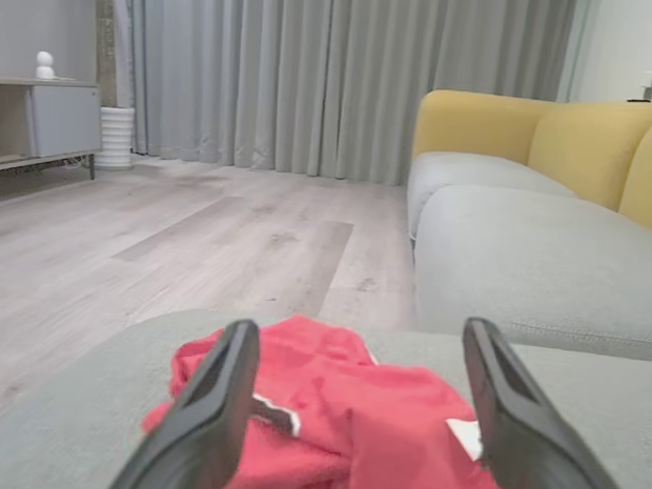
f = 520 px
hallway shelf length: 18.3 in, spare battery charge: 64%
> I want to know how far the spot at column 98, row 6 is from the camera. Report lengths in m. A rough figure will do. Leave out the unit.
3.0
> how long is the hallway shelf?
the hallway shelf is 18.3 in long.
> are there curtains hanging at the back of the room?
yes, long grey curtains hang across the back.
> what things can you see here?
red cloth, sofa, curtains, cabinet, white pot, gripper fingers
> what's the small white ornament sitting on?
on top of the cabinet
